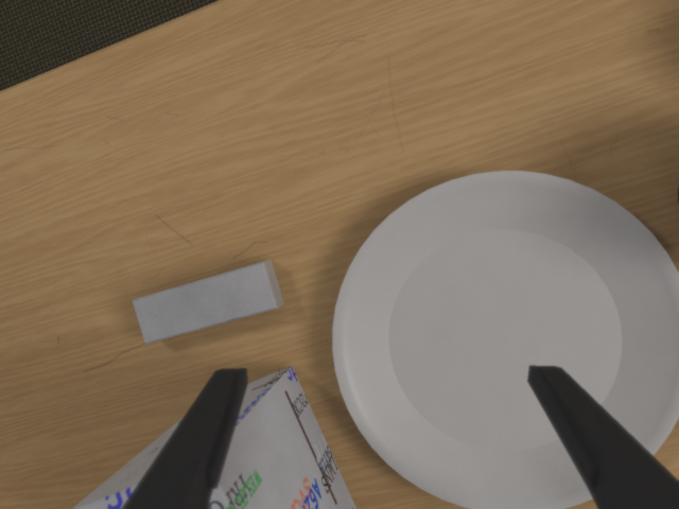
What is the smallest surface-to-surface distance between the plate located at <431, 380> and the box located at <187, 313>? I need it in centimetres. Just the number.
2.5
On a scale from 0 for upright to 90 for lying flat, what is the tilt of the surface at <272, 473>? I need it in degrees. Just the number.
0
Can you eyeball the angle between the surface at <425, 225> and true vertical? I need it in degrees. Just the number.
68
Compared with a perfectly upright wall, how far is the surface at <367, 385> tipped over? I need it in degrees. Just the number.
68
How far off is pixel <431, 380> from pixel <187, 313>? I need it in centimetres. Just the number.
11.0
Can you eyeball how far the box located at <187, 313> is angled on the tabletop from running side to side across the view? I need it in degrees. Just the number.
16
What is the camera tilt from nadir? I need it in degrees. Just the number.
11
